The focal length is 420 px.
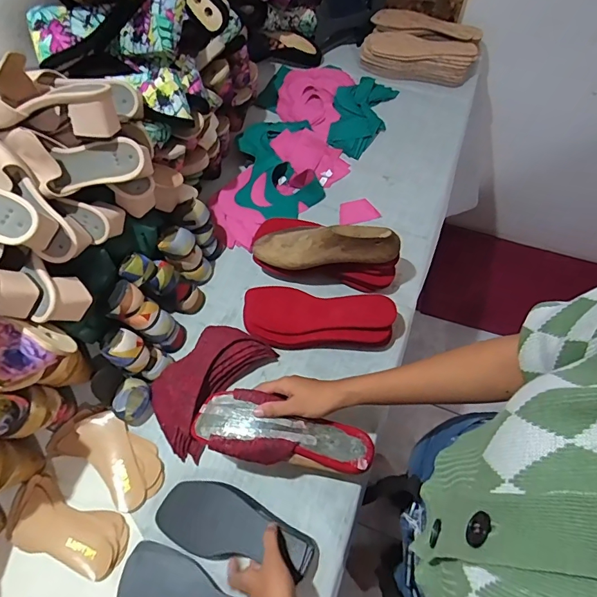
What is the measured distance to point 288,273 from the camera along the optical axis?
74.0 centimetres

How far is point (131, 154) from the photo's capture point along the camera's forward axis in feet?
1.879

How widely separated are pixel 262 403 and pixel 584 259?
140.2cm

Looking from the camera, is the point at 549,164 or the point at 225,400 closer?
the point at 225,400

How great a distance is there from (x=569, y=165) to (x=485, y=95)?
38.7 cm

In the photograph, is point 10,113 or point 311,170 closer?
point 10,113

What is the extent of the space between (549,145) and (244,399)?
120.3 centimetres

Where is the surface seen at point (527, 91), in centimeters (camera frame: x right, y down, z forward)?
(61.7, -55.9, 110.7)

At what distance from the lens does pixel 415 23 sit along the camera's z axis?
93.8 cm

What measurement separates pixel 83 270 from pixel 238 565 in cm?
46.9

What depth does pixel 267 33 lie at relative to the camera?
3.120ft

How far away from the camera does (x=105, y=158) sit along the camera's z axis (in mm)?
583

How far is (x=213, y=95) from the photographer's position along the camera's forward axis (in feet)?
2.470

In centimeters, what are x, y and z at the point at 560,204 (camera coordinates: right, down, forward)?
(86.0, -31.0, 136.6)

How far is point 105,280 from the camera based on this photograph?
66.8cm

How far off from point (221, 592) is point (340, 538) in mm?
167

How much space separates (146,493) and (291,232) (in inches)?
17.79

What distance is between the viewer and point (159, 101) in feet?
2.147

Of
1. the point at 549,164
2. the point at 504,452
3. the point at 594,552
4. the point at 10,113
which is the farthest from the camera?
the point at 549,164

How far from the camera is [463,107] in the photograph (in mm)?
948

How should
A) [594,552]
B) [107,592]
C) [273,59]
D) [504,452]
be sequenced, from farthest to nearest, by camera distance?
1. [273,59]
2. [107,592]
3. [504,452]
4. [594,552]

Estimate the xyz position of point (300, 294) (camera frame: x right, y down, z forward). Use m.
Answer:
(0.003, -0.007, 0.701)

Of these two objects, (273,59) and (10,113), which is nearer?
(10,113)
